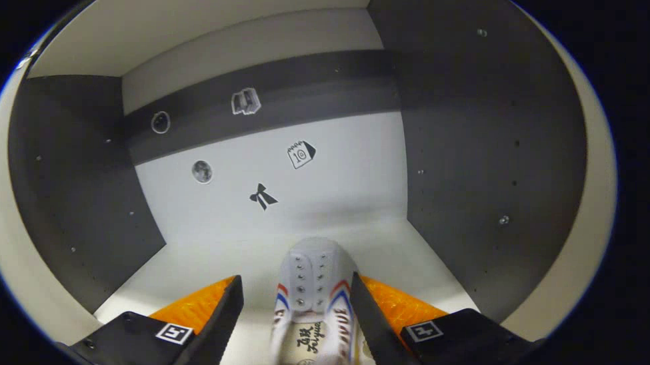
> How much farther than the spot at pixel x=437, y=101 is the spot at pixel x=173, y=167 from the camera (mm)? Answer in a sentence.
Measured from the camera, the spot at pixel x=173, y=167 sits behind the spot at pixel x=437, y=101 by 110 mm.
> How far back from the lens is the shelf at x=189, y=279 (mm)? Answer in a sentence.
The image puts the shelf at x=189, y=279 at a depth of 238 mm.
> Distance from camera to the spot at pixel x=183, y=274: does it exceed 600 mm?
no
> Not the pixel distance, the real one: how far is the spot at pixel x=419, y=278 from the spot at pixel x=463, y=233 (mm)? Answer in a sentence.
A string stretched from the spot at pixel x=419, y=278 to the spot at pixel x=463, y=233 would measure 82 mm.
